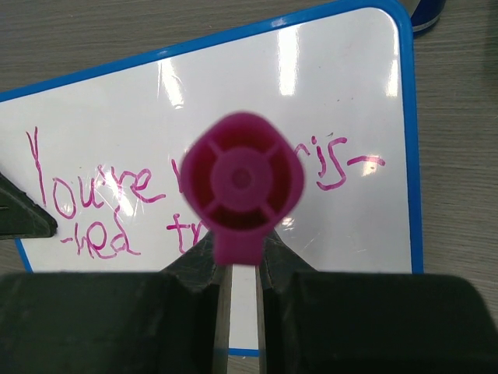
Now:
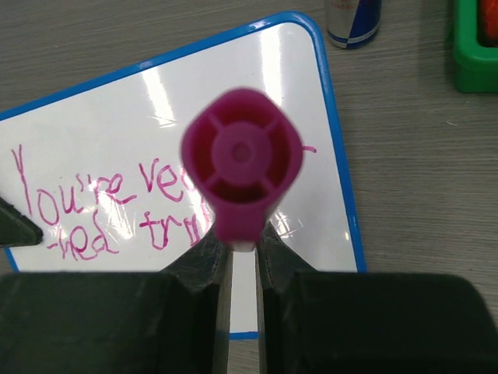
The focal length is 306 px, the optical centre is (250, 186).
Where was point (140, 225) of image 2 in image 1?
[167, 227]
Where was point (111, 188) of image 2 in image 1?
[137, 184]
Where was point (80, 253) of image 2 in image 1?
[97, 251]
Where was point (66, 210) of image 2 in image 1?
[84, 204]
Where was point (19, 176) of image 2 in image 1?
[33, 161]
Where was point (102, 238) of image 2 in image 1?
[123, 237]
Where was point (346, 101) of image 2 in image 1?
hidden
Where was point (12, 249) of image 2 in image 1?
[23, 241]
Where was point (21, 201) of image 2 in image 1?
[34, 189]
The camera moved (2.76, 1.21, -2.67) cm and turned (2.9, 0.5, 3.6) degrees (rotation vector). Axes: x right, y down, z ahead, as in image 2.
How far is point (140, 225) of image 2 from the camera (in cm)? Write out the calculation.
Match in image 1: (167, 227)
Lens distortion: small
With the camera's turn undone = (167, 227) rotated by (-2.9, -0.5, -3.6) degrees = (167, 248)
Parallax in x = 167 - 140 = 27 px
Pixels from centre = 167 - 250 = -83 px
Depth = (focal length * move right - pixels from centre * move ahead) / parallax = (306 * 2.76 - (-83) * (-2.67)) / 27 = (844.56 - 221.61) / 27 = 622.95 / 27 = 23.1 cm
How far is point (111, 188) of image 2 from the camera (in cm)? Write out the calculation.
Match in image 1: (137, 184)
Lens distortion: small
With the camera's turn undone = (137, 184) rotated by (-2.9, -0.5, -3.6) degrees = (134, 207)
Parallax in x = 134 - 111 = 23 px
Pixels from centre = 134 - 250 = -116 px
Depth = (focal length * move right - pixels from centre * move ahead) / parallax = (306 * 2.76 - (-116) * (-2.67)) / 23 = (844.56 - 309.72) / 23 = 534.84 / 23 = 23.3 cm
